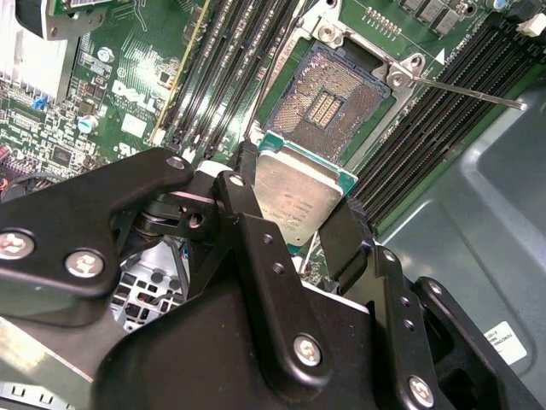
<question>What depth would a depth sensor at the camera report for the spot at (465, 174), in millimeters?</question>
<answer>about 204 millimetres</answer>
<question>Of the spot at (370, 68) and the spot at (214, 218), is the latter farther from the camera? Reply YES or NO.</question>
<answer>NO</answer>
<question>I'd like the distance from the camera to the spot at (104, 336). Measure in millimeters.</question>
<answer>about 64 millimetres</answer>
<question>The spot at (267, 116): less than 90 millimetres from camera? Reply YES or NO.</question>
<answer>NO</answer>
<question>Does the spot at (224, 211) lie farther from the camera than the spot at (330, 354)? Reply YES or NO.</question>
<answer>YES</answer>
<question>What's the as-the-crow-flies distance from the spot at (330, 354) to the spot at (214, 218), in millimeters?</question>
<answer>about 59 millimetres</answer>
